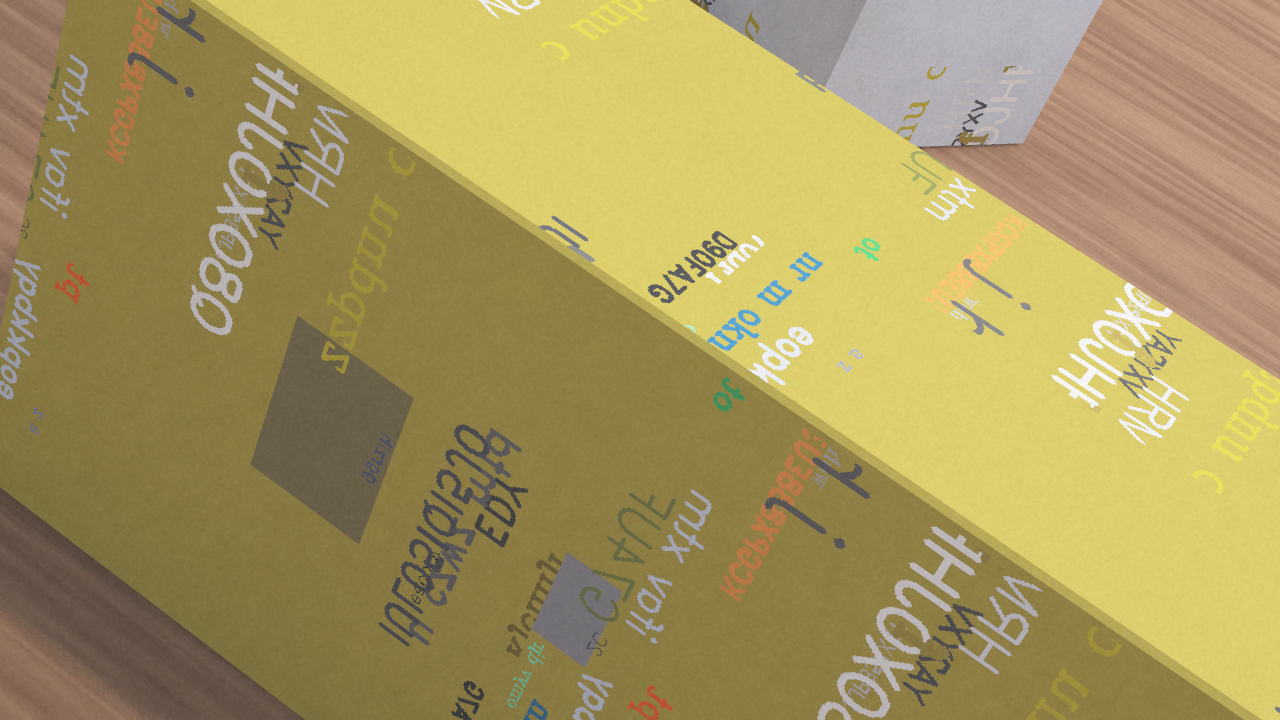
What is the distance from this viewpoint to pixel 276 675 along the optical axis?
337 mm

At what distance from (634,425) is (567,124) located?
1.64 inches

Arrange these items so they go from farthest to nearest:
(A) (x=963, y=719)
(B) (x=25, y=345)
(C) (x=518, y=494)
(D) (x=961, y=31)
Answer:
1. (D) (x=961, y=31)
2. (B) (x=25, y=345)
3. (C) (x=518, y=494)
4. (A) (x=963, y=719)

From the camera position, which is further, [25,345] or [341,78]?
[25,345]

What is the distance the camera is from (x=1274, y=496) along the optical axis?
283 millimetres

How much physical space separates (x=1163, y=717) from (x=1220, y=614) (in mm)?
15

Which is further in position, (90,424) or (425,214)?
(90,424)

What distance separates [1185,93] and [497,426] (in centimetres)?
33.8

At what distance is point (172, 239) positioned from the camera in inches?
12.04

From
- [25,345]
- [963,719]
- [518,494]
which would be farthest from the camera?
[25,345]

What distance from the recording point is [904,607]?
0.269 m

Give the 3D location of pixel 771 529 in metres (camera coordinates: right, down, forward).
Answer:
(0.016, 0.021, 0.274)

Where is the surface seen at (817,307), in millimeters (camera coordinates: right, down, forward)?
(22, -7, 280)

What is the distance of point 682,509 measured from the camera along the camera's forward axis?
11.04 inches

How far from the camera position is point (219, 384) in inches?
12.37

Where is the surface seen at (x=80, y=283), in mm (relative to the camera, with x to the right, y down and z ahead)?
(-80, -11, 320)

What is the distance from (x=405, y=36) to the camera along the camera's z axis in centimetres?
29.3

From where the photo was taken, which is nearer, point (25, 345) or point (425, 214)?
point (425, 214)

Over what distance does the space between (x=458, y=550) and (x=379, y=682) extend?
0.032 meters

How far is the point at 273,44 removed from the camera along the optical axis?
28.2 centimetres

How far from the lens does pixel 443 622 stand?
12.30 inches

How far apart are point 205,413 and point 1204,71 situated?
355mm

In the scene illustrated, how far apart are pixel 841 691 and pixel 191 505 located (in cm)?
10.5
